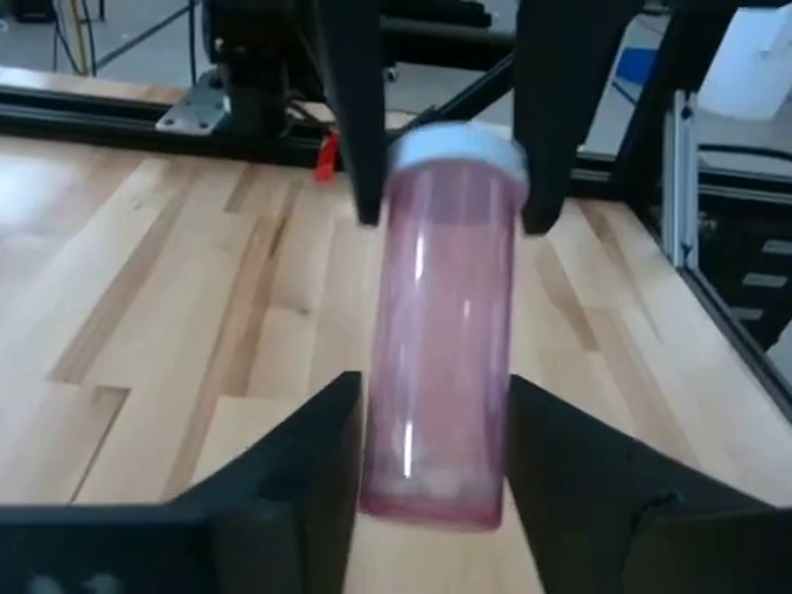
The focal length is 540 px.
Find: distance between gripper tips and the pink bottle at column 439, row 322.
That's about 3.2 cm.
